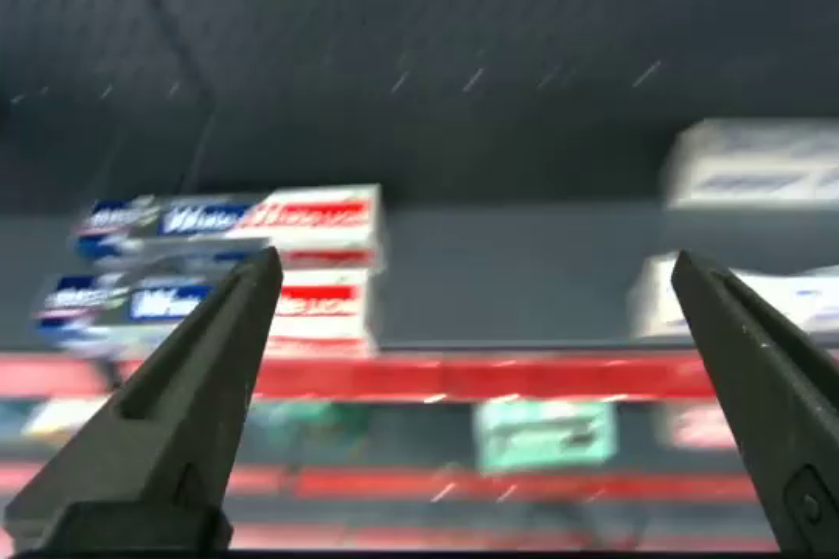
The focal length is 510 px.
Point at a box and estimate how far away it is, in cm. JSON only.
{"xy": [748, 163], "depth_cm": 37.7}
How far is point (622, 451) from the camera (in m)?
0.706
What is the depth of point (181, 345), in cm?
9.4
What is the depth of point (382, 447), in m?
0.717
